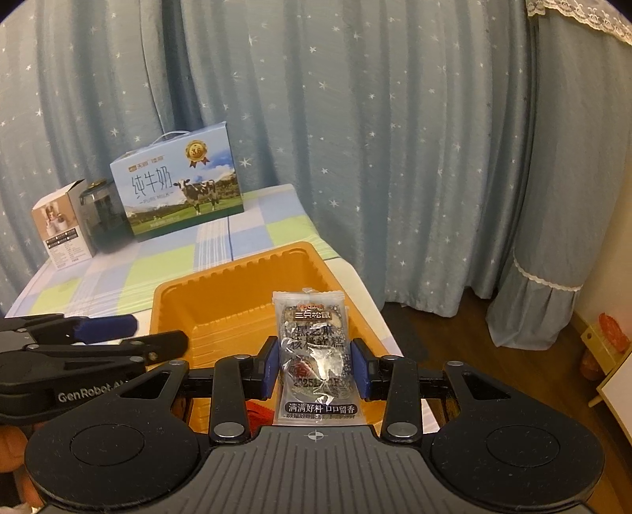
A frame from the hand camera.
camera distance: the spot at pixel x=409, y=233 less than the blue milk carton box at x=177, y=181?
no

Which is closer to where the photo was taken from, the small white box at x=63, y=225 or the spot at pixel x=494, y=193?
the small white box at x=63, y=225

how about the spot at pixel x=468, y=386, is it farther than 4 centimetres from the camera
yes

